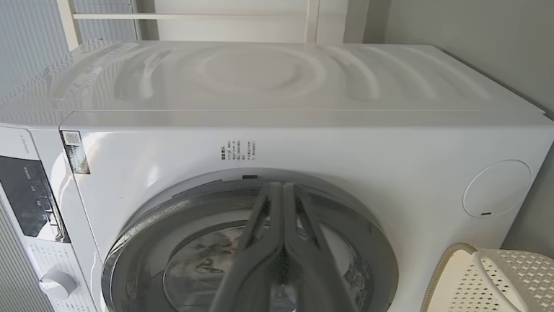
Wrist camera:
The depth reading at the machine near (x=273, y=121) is 45cm.
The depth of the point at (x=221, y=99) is 47cm.
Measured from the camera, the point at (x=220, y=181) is 44cm away.
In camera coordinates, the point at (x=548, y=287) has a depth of 42cm.
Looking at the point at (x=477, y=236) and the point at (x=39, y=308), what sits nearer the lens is the point at (x=477, y=236).
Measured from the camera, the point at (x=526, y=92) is 53cm away.
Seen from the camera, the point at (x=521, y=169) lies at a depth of 50cm.
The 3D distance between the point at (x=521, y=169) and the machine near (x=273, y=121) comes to 36cm.
